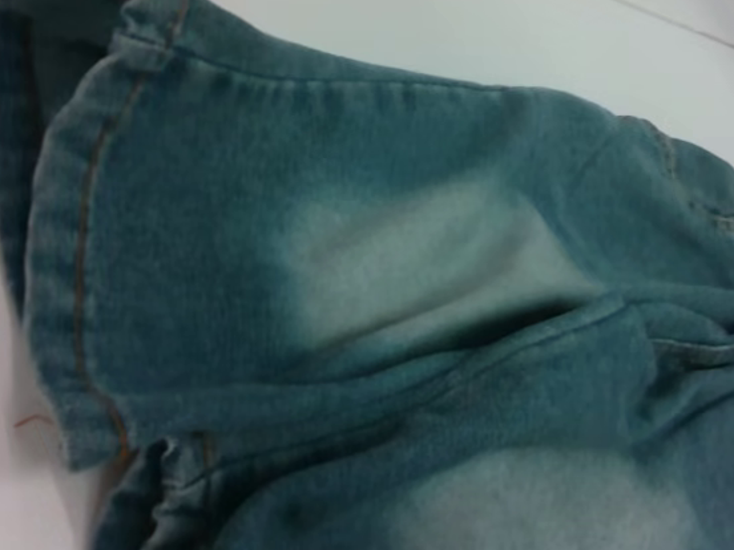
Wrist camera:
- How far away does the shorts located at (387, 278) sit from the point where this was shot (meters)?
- ~0.295 meters
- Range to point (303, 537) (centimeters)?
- ~22.5 centimeters
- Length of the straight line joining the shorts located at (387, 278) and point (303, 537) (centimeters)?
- ~10.3 centimeters
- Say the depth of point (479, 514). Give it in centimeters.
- ~27.8 centimeters
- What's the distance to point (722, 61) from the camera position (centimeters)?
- ~71.9 centimeters
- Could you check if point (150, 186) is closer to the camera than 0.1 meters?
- No
